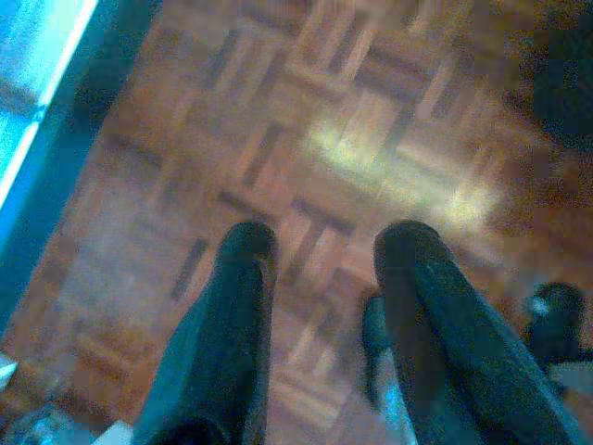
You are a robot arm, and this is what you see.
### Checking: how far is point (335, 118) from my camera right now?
About 25.3 inches.

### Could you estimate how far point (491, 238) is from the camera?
The camera is 24.6 inches from point (491, 238).

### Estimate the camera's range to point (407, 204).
25.1 inches, roughly.

